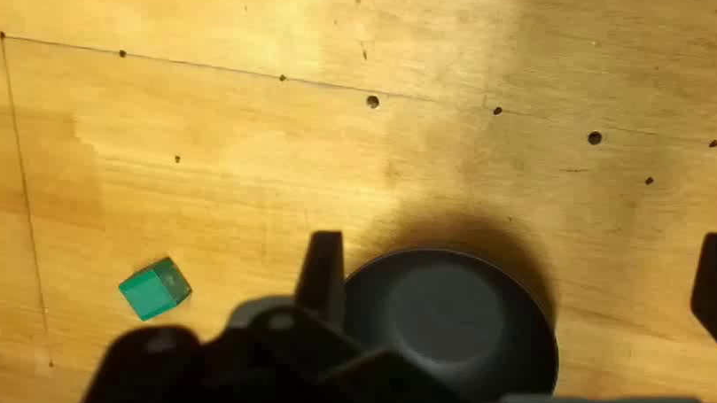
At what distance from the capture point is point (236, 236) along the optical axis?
0.57m

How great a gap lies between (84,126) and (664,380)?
53.0cm

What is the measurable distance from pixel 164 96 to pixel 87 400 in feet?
1.60

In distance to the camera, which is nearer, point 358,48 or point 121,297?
point 358,48

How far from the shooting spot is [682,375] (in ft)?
1.62

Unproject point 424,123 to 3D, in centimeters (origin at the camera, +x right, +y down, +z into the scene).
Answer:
(5.1, -6.0, 49.8)

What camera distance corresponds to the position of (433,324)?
1.758 feet

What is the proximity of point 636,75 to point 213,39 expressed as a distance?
322 millimetres

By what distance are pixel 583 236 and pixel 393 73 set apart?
7.55 inches

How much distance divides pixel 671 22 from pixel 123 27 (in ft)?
1.37

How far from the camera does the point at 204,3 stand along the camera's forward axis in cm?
52.2

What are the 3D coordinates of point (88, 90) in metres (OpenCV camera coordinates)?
(-0.227, -0.093, 0.573)

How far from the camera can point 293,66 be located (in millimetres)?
515

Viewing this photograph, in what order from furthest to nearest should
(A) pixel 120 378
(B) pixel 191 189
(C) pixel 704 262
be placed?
(B) pixel 191 189, (C) pixel 704 262, (A) pixel 120 378

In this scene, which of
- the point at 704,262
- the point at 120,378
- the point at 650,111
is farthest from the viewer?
the point at 650,111

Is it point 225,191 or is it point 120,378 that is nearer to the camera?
point 120,378

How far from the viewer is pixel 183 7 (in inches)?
20.78

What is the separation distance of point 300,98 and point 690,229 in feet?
1.02

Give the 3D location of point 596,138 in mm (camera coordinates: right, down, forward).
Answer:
(174, -46, 467)

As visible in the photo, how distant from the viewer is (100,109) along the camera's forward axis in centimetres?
57.5

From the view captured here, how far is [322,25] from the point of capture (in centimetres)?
50.0

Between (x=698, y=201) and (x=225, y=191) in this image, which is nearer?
(x=698, y=201)

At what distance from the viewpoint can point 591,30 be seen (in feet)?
1.47
